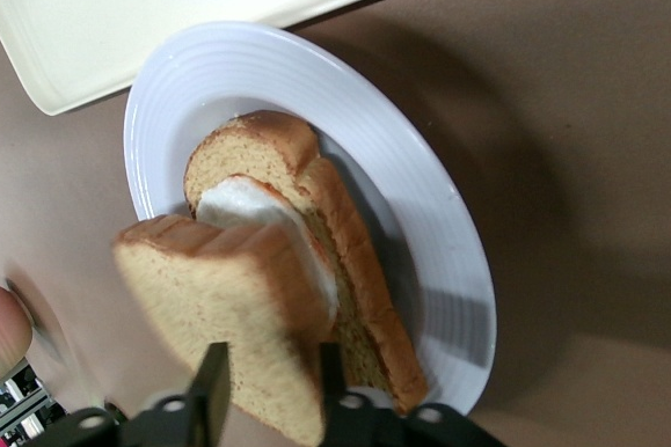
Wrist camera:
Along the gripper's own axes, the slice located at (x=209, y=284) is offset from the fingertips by 2.5 centimeters left, 2.7 centimeters up and 1.3 centimeters forward.
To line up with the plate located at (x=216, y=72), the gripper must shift left.
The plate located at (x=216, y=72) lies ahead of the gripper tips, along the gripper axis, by 3.8 centimeters.
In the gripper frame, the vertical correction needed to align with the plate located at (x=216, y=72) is 11.1 centimeters up.
